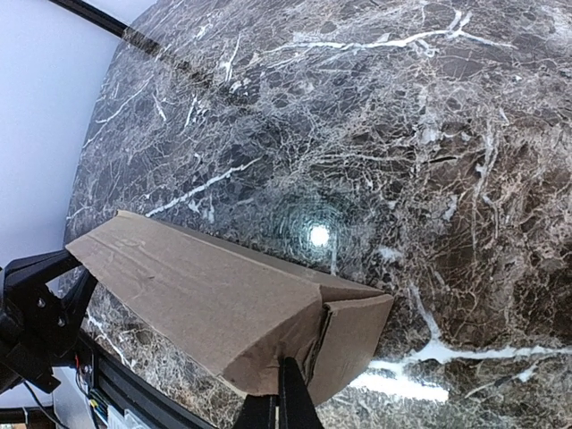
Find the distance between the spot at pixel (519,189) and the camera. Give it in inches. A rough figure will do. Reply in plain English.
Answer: In camera coordinates, the spot at pixel (519,189) has a depth of 5 inches.
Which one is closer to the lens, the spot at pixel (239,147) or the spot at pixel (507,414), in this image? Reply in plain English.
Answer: Between the spot at pixel (239,147) and the spot at pixel (507,414), the lens is nearest to the spot at pixel (507,414).
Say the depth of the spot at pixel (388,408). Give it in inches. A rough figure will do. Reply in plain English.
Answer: The spot at pixel (388,408) is at a depth of 6 inches.
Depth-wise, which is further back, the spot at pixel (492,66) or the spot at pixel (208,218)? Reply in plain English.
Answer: Of the two, the spot at pixel (492,66) and the spot at pixel (208,218), the farther is the spot at pixel (208,218).
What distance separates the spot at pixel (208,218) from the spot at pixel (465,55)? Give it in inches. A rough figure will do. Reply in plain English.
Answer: The distance separating the spot at pixel (208,218) and the spot at pixel (465,55) is roughly 10 inches.
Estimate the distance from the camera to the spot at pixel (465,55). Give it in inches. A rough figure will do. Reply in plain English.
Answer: The estimated depth of the spot at pixel (465,55) from the camera is 7 inches.
